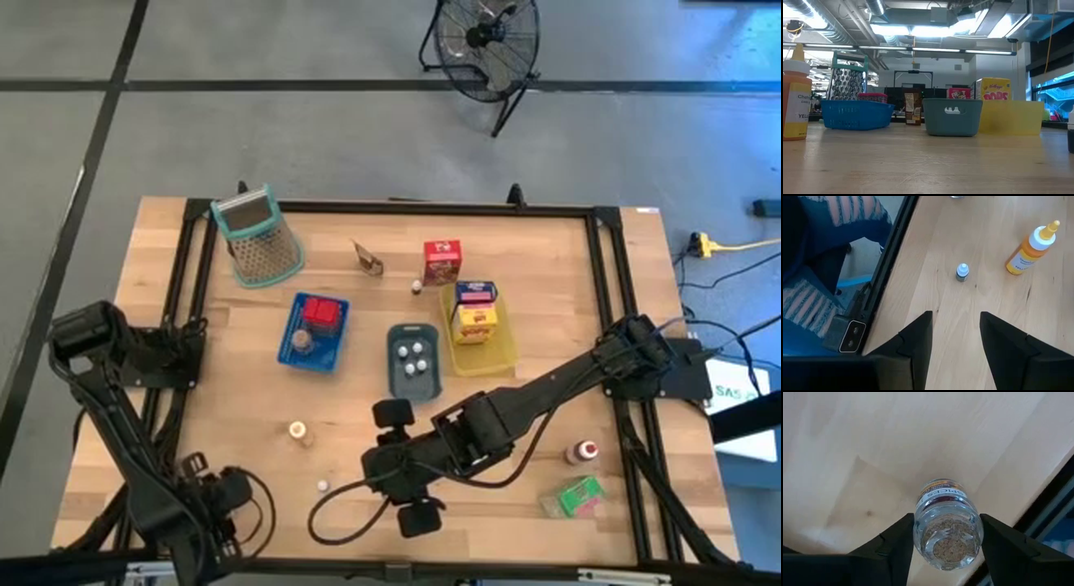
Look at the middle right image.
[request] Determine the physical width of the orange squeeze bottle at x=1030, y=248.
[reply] Approx. 0.032 meters.
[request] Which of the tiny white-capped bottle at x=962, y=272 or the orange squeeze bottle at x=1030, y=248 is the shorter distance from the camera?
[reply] The orange squeeze bottle.
